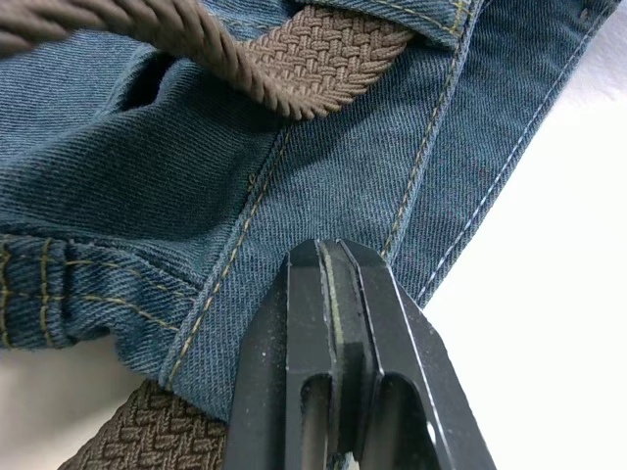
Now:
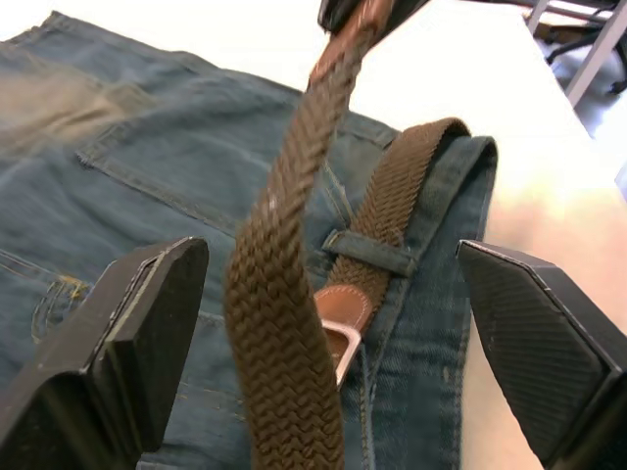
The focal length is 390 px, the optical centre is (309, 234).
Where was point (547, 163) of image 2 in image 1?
out of view
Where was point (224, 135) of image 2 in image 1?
out of view
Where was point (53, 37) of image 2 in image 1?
out of view
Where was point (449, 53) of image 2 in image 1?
out of view
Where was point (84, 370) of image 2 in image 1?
on the gripper
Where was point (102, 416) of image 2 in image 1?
on the gripper
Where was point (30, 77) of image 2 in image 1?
out of view
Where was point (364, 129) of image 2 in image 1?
out of view
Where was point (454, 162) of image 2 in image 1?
out of view
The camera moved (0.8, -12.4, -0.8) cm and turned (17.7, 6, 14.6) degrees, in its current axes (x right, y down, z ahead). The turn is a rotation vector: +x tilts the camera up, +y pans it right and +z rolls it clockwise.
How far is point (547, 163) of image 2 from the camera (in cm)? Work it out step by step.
Same point in image 1: out of view, so can't triangulate
Depth by eye ≈ 32.2 cm
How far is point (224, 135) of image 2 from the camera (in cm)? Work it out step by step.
Same point in image 1: out of view, so can't triangulate
Depth by eye ≈ 32.0 cm
